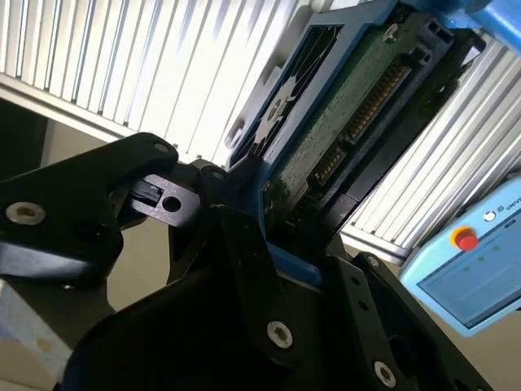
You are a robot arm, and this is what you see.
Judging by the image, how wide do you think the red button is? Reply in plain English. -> The true width of the red button is 32 millimetres.
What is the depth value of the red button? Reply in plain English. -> The red button has a depth from the camera of 491 millimetres.
